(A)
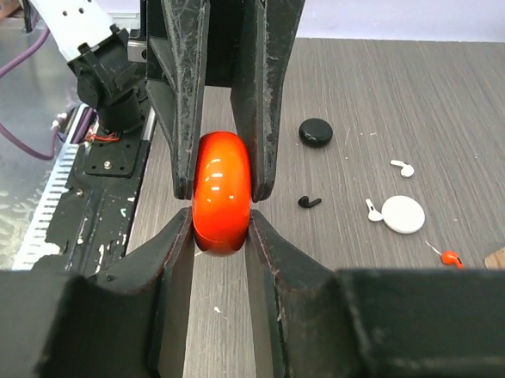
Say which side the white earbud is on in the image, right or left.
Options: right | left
right

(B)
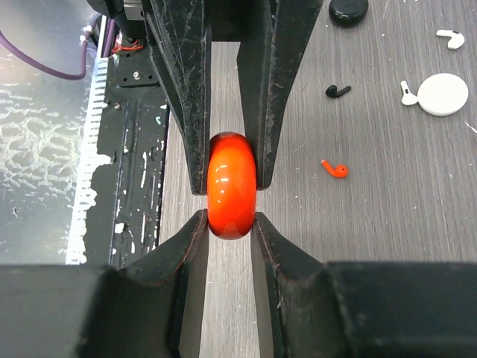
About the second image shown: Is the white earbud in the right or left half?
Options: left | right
right

